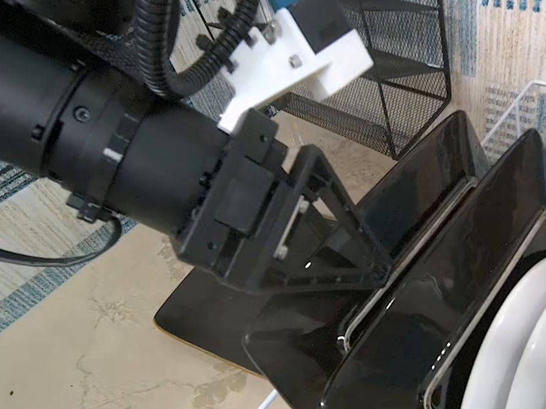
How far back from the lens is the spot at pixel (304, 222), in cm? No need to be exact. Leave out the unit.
20
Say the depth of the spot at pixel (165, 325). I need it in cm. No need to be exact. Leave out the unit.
52
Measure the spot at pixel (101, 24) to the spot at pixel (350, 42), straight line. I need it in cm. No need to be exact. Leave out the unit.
12
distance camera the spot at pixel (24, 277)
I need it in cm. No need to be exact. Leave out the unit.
73
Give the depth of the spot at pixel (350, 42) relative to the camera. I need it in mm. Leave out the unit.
230
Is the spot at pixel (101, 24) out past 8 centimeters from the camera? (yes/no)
yes
